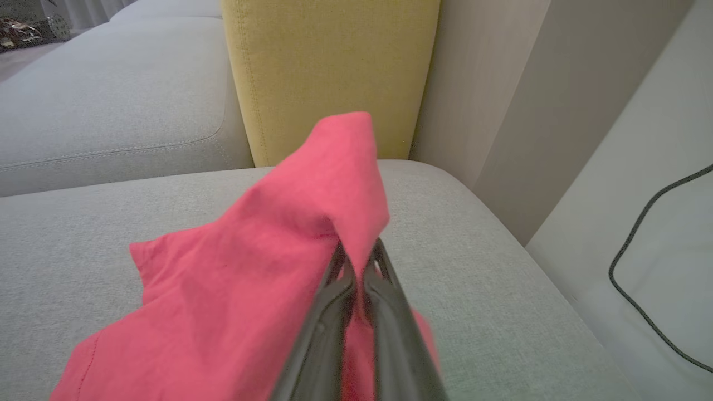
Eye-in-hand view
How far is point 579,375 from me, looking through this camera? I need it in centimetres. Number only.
19.3

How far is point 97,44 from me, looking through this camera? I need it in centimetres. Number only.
74.8

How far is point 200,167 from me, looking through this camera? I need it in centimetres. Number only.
47.8

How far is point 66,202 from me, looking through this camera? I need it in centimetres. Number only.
28.3

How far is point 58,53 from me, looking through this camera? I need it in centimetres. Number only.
70.1

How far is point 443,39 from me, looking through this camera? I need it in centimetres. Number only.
42.6

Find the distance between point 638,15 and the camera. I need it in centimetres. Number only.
29.2

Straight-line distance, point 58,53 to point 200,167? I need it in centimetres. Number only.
70.1

